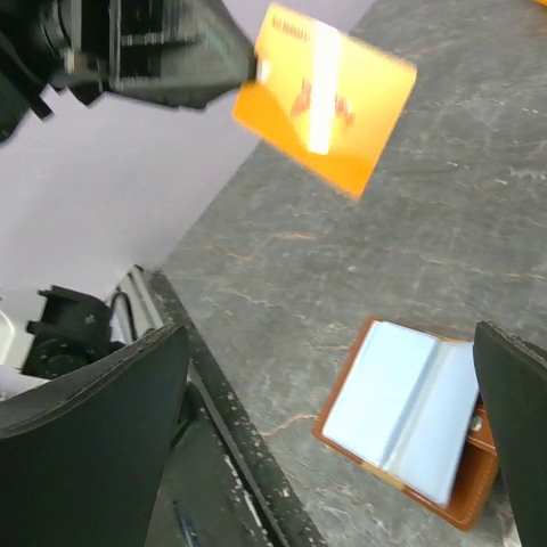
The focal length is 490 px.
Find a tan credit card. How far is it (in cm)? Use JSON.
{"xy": [321, 103], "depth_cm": 20.8}
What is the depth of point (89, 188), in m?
0.728
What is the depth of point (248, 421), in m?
0.438
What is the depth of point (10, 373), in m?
0.749
